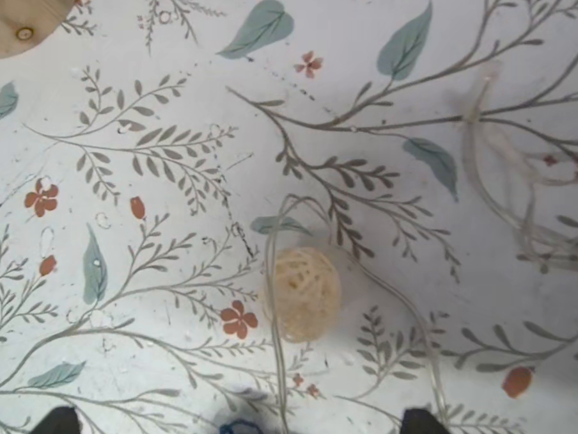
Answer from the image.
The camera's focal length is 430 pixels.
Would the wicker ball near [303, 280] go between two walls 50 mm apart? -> Yes.
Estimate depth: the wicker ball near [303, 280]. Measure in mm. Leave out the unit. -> 171
